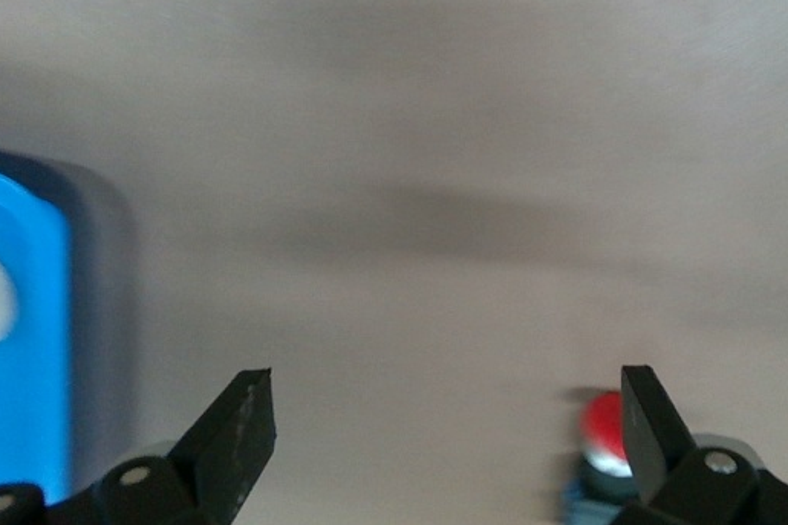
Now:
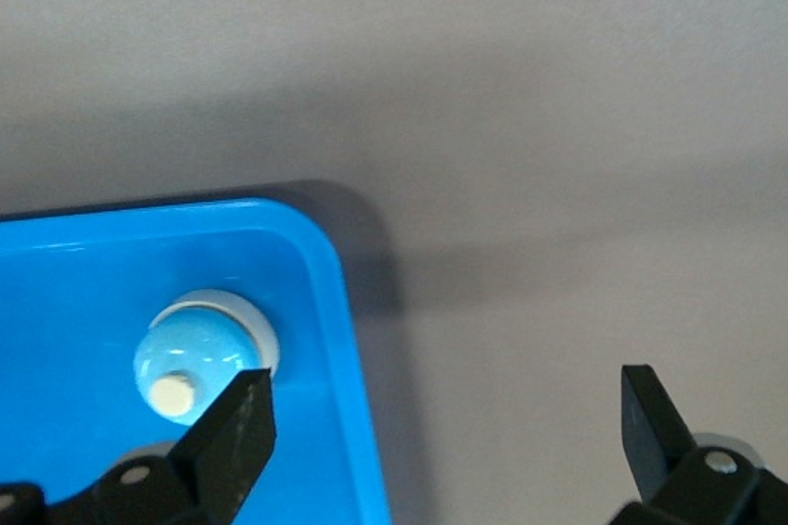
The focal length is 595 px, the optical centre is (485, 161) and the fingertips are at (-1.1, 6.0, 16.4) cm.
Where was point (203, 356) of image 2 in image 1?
out of view
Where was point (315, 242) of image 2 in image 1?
[39, 224]
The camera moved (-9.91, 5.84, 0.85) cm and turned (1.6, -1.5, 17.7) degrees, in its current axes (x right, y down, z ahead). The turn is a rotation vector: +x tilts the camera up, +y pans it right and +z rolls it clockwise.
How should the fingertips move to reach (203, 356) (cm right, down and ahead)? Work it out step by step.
Same point in image 1: out of view, so can't triangulate
Depth by eye ≈ 26.9 cm
Right of the camera ≈ -12.9 cm
Down from the camera ≈ 8.9 cm
From the fingertips = (right, down, depth) - fingertips = (-12.9, 8.9, 26.9) - (-1.1, 6.0, 16.4) = (-11.8, 2.9, 10.5) cm
Between the fingers? no
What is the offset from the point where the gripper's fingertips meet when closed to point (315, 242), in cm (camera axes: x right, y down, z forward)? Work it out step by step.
Same point in image 1: (39, 224)
Lens distortion: small
Without the rotation = (39, 224) rotated by (-1.6, 1.5, -17.7) degrees = (102, 368)
Disparity in x = 102 - 315 = -213 px
Pixels from centre = 102 - 485 = -383 px
Depth = (focal length * move right - pixels from centre * move ahead) / disparity = (595 * (-9.91) - (-383) * 0.85) / (-213) = (-5896.45 - (-325.55)) / (-213) = -5570.9 / (-213) = 26.2 cm
Right of the camera = (x - centre x) * depth / focal length = (315 - 485) * 26.2 / 595 = -7.5 cm
Down from the camera = (y - centre y) * depth / focal length = (242 - 161) * 26.2 / 595 = 3.6 cm
From the fingertips = (right, down, depth) - fingertips = (-7.5, 3.6, 26.2) - (-1.1, 6.0, 16.4) = (-6.4, -2.4, 9.8) cm
Between the fingers? no
